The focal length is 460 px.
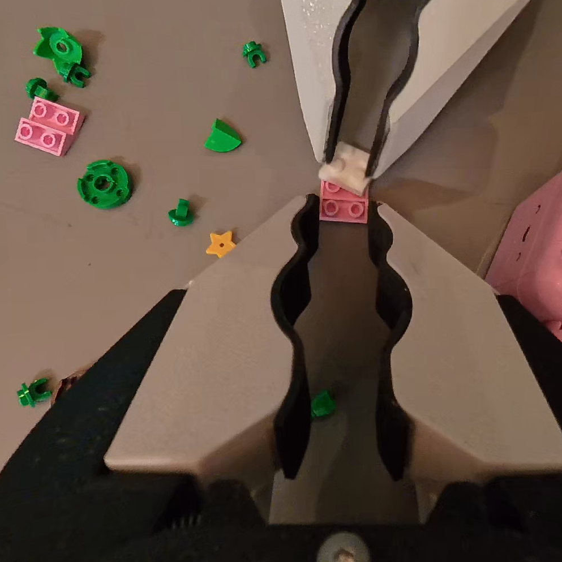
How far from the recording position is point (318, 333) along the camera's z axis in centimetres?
14.7

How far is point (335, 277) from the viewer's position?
0.15 meters

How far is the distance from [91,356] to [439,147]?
0.436 ft

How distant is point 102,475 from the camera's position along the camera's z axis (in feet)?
0.23

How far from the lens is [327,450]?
0.464ft

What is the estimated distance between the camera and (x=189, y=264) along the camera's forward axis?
155 millimetres

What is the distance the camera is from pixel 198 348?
86mm

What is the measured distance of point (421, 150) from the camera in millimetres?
153

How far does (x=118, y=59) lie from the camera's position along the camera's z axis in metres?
0.17

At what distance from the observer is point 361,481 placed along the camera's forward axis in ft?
0.46

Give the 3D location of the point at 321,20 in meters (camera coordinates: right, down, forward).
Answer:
(0.011, -0.067, 0.113)

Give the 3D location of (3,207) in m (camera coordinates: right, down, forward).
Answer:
(-0.088, -0.025, 0.163)

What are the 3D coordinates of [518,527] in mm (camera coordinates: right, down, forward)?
(31, 32, 57)
